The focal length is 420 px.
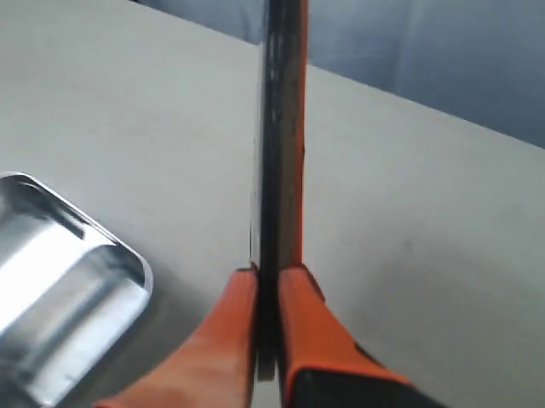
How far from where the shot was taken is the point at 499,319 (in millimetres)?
378

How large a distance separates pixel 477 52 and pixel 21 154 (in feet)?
1.888

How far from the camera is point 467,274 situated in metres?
0.401

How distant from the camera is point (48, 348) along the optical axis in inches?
14.90

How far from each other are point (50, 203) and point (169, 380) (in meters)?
0.423

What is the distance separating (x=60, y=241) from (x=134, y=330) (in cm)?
13.0

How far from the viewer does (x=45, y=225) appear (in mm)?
447

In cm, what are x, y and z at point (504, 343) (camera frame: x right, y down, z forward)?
(20.2, 13.7, 36.7)

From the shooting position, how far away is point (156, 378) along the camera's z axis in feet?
0.219

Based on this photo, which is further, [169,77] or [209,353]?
[169,77]

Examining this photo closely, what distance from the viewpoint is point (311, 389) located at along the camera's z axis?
0.065 m

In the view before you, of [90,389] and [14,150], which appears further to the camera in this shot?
[14,150]

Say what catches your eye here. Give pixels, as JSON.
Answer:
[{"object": "lid", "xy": [278, 128]}]

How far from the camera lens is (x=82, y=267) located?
1.231ft

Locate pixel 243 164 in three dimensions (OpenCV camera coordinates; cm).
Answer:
(-3.1, -2.5, 47.9)

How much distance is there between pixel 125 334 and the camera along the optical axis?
0.382 metres

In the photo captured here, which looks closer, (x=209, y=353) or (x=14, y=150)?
(x=209, y=353)

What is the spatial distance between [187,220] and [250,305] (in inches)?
14.12
